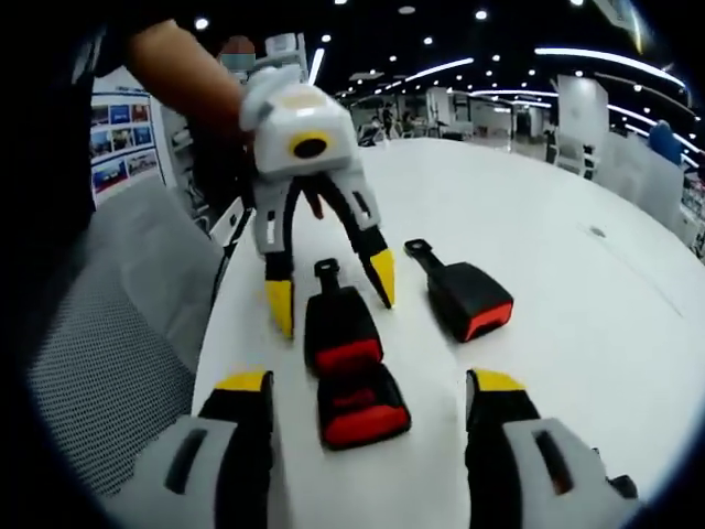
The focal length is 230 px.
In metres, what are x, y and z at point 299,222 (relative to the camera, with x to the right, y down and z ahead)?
(-0.110, -0.088, 0.403)

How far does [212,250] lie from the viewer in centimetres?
30.5

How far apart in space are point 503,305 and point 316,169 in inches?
6.63

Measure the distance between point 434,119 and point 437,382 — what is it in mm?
6073

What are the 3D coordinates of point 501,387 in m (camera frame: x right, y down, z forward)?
(0.060, 0.050, 0.077)

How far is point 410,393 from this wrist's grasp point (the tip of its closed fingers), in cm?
3.8

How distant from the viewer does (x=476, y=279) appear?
17.3 cm

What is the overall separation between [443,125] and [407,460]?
5844mm

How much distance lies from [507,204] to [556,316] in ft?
0.924

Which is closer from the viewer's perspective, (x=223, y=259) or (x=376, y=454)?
(x=376, y=454)

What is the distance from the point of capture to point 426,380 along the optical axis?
14.3cm

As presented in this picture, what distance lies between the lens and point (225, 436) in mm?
50

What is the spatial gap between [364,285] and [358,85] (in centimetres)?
653.0

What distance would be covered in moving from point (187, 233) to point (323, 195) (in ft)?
0.734

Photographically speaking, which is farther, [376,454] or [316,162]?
[316,162]

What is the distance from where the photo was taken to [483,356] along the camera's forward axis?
14.8cm

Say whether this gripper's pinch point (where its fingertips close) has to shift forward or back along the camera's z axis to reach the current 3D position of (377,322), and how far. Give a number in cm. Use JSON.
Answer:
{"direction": "forward", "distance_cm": 6.8}

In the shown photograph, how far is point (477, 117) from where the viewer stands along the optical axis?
4276 mm

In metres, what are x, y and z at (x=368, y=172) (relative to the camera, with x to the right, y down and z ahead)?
(0.024, -0.292, 0.649)

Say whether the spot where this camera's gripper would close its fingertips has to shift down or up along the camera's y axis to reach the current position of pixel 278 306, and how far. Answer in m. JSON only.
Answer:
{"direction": "up", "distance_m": 0.033}

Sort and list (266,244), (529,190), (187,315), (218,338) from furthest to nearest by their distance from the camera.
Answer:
(529,190), (187,315), (218,338), (266,244)

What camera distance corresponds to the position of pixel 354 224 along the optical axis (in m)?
0.191

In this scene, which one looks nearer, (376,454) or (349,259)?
(376,454)

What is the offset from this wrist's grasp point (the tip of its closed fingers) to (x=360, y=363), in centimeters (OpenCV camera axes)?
(-0.4, -0.3, 1.6)

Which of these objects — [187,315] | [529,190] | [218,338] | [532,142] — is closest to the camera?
[218,338]

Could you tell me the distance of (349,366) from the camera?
5.53 inches

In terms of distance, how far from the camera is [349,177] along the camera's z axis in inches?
7.29
